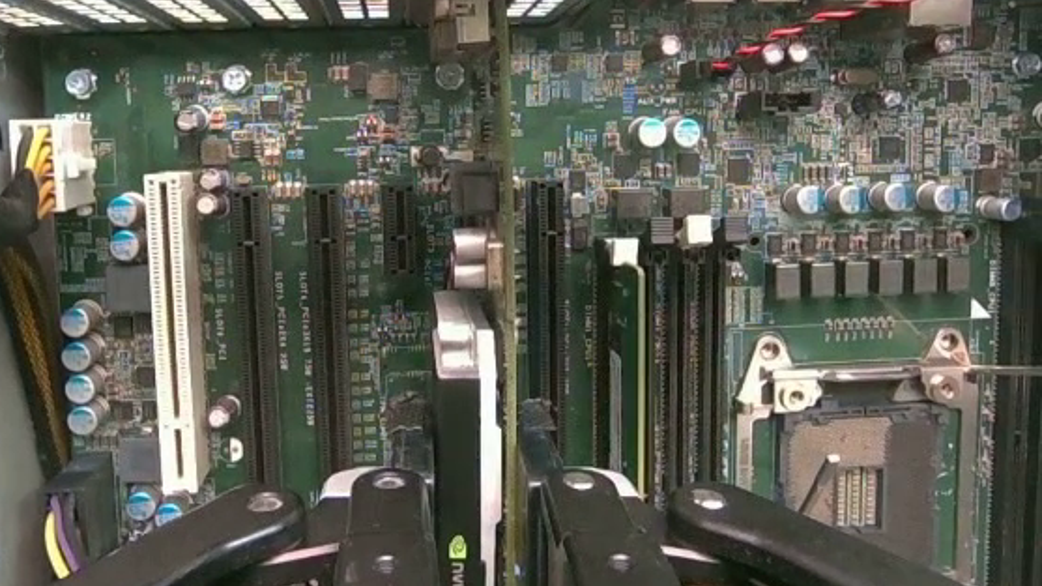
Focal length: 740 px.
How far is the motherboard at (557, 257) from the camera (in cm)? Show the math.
True size: about 27.6 cm
Endpoints: (55, 232), (998, 280)
Size in the image = sqrt((998 - 55)^2 + (280 - 232)^2) = 944 px
Distance = focal length * true size / size in the image = 740 * 27.6 / 944 = 21.6 cm
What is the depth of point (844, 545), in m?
0.089
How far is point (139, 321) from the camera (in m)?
0.205
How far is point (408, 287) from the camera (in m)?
0.209
